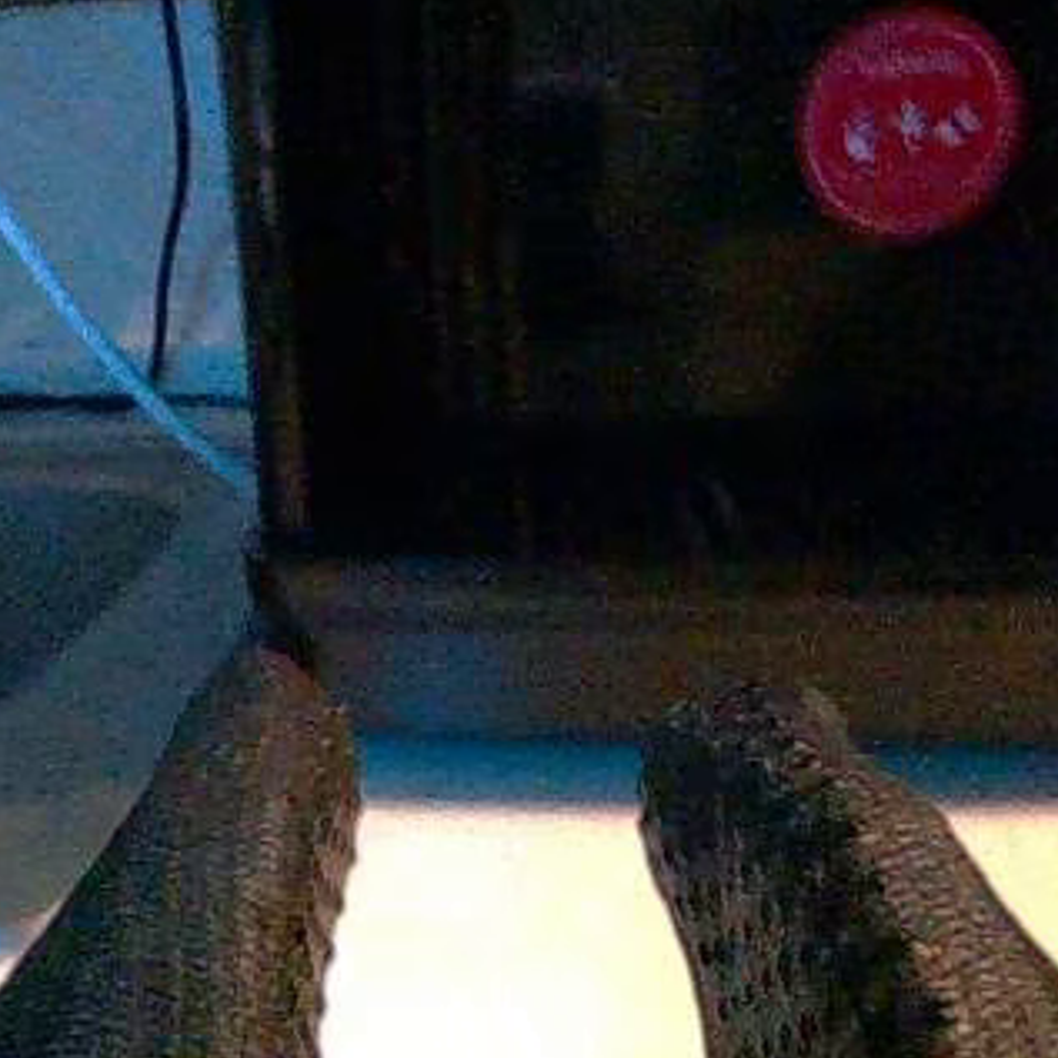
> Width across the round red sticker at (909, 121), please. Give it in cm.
It measures about 4.9 cm.
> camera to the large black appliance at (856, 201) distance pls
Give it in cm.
30.7 cm.
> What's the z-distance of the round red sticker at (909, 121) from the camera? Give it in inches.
Looks like 11.8 in.
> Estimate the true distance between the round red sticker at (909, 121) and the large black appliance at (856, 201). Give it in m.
Approximately 0.020 m.
